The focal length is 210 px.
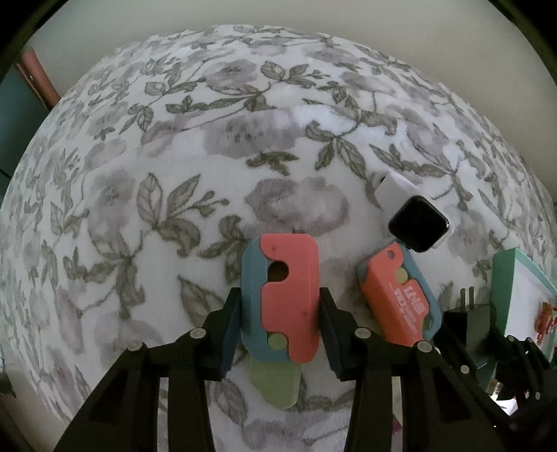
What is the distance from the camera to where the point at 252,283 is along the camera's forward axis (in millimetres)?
109

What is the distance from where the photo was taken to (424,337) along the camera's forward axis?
100mm

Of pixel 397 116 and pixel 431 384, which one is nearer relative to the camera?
pixel 431 384

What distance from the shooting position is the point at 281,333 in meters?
0.101

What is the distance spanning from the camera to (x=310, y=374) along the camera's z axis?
113mm

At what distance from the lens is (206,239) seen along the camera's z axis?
0.441 feet

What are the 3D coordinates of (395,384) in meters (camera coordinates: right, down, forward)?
(0.083, 0.103, 0.108)

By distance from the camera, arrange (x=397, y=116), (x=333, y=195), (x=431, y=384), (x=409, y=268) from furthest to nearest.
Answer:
(x=397, y=116) → (x=333, y=195) → (x=409, y=268) → (x=431, y=384)

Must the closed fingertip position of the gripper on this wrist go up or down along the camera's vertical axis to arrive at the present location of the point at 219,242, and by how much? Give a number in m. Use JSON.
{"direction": "up", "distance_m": 0.032}

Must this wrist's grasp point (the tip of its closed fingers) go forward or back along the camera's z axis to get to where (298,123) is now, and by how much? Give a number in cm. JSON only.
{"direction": "forward", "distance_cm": 2.3}

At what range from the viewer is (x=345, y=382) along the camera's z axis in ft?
0.366

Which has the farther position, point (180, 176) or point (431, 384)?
point (180, 176)

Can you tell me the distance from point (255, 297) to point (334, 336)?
45 millimetres

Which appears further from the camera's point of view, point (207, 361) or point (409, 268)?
point (409, 268)

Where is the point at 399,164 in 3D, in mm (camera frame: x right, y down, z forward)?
(104, -63, 152)

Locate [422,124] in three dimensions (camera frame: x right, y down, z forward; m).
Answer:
(0.157, -0.124, 0.168)

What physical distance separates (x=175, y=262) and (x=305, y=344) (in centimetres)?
9.5

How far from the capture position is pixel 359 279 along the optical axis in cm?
12.4

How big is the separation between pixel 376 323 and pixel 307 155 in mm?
129

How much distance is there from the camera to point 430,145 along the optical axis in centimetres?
15.5

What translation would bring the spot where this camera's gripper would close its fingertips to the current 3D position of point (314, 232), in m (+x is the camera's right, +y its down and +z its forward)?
(0.024, -0.039, 0.006)

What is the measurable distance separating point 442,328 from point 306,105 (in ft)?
0.709

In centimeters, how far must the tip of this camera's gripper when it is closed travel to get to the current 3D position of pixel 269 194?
6.7

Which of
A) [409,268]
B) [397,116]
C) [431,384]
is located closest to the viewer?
[431,384]

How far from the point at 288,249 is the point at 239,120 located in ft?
0.355

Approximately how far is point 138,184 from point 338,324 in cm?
17.3

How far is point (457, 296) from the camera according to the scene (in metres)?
0.125
